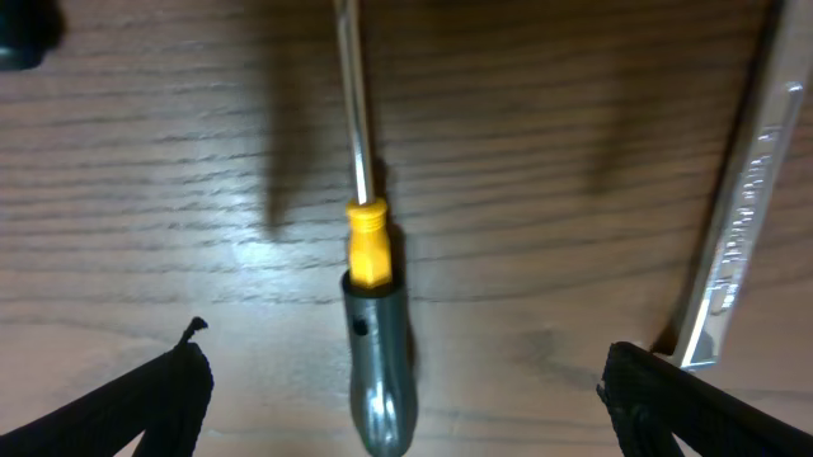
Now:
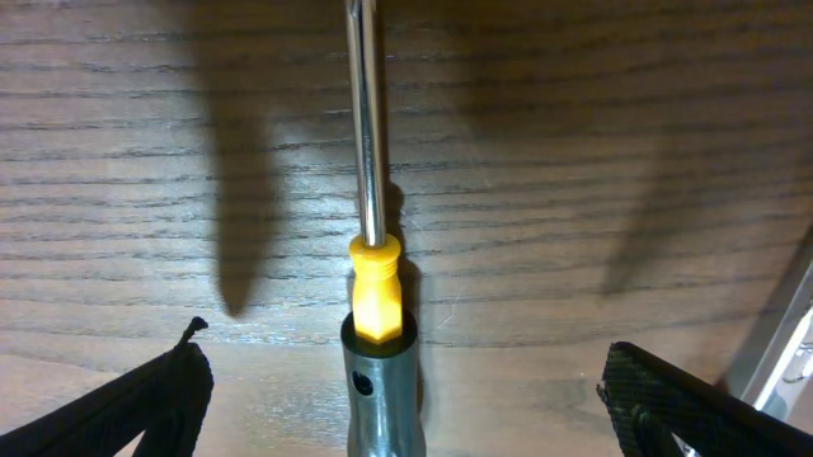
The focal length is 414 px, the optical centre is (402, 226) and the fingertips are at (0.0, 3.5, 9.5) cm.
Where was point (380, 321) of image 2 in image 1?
[372, 267]
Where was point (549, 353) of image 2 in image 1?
[518, 306]
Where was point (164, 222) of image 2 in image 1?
[195, 196]
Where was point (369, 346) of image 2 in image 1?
[364, 289]
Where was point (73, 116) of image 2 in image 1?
[128, 110]
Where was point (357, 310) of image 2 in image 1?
[353, 259]
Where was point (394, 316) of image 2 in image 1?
[384, 263]
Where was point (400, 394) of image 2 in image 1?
[392, 335]
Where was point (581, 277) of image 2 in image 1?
[539, 233]
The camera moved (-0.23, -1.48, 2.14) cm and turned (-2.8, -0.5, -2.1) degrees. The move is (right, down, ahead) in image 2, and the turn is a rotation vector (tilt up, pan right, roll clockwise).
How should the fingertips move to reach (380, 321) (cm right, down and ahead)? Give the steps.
In image 1: (372, 267)
Lens distortion: small
Without the rotation = (372, 267) rotated by (2.8, 0.5, 2.1) degrees = (375, 246)
Shift in y = 246 − 321 = -75 px
Pixels from centre = 246 − 226 = 20 px
Depth = (focal length × move down − pixels from centre × move ahead) ÷ shift = (414 × (-1.48) − 20 × 2.14) ÷ (-75) = (-612.72 − 42.8) ÷ (-75) = -655.52 ÷ (-75) = 8.7 cm
Right of the camera = (x − centre x) × depth ÷ focal length = (380 − 402) × 8.7 ÷ 414 = -0.5 cm
Down from the camera = (y − centre y) × depth ÷ focal length = (321 − 226) × 8.7 ÷ 414 = 2.0 cm
From the fingertips = (right, down, depth) − fingertips = (-0.5, 2.0, 8.7) − (0.0, 3.5, 9.5) = (-0.5, -1.5, -0.8) cm
Between the fingers? maybe
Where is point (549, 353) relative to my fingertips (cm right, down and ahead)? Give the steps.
In image 1: (518, 306)
Lens distortion: small
Without the rotation = (518, 306) rotated by (2.8, 0.5, 2.1) degrees = (518, 290)
Shift in y = 290 − 353 = -63 px
Pixels from centre = 290 − 226 = 64 px
Depth = (focal length × move down − pixels from centre × move ahead) ÷ shift = (414 × (-1.48) − 64 × 2.14) ÷ (-63) = (-612.72 − 136.96) ÷ (-63) = -749.68 ÷ (-63) = 11.9 cm
Right of the camera = (x − centre x) × depth ÷ focal length = (549 − 402) × 11.9 ÷ 414 = 4.2 cm
Down from the camera = (y − centre y) × depth ÷ focal length = (353 − 226) × 11.9 ÷ 414 = 3.7 cm
From the fingertips = (right, down, depth) − fingertips = (4.2, 3.7, 11.9) − (0.0, 3.5, 9.5) = (4.2, 0.2, 2.4) cm
Between the fingers? no
